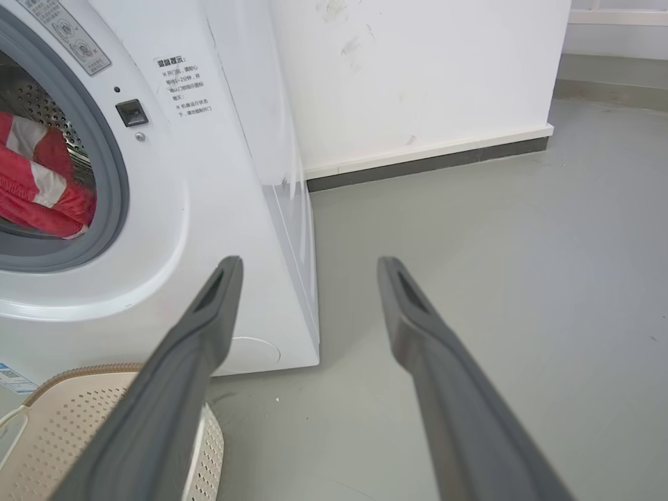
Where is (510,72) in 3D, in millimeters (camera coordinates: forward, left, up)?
(860, -430, 436)

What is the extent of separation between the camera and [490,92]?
88.6 cm

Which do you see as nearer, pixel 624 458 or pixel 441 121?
pixel 624 458

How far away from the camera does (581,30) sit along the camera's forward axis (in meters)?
1.24

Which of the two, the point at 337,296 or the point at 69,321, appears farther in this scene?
the point at 337,296

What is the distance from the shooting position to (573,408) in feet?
1.68

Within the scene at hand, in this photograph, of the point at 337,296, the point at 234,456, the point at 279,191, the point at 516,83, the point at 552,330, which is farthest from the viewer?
the point at 516,83

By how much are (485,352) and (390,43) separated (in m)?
0.69

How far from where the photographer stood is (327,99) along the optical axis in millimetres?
867

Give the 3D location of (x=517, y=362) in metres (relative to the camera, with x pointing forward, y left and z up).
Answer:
(0.575, -0.294, -0.181)

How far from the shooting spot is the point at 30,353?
509mm

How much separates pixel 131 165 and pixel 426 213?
70.4 cm

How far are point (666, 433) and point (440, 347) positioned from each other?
0.61 metres

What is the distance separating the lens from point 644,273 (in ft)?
2.16

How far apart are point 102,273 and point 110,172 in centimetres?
16.6

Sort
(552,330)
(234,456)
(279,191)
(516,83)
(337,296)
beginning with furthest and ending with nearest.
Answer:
(516,83)
(337,296)
(552,330)
(234,456)
(279,191)

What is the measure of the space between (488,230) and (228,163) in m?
0.66

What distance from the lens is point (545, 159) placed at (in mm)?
968

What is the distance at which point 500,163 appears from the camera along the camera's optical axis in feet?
3.25

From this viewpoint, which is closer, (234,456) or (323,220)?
(234,456)

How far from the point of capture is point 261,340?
1.724 ft

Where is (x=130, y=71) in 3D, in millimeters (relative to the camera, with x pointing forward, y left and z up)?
(275, 174, 154)

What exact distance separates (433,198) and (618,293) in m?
0.43
